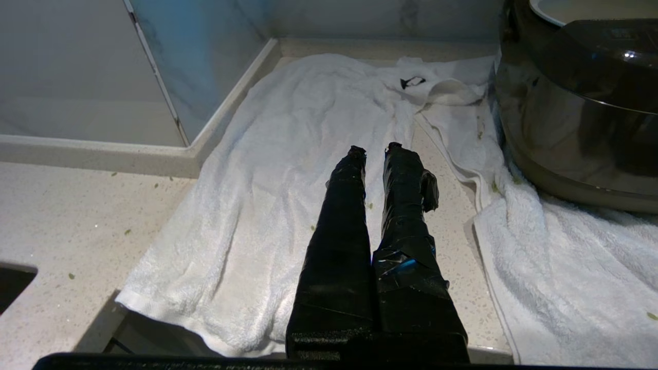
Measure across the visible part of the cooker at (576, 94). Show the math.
Real span: about 18.4 cm
Edge pixels: (576, 20), (576, 202)
Span in pixels = 202 - 20 = 182 px
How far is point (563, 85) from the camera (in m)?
0.316
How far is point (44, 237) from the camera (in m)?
0.444
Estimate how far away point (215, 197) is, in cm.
44.3
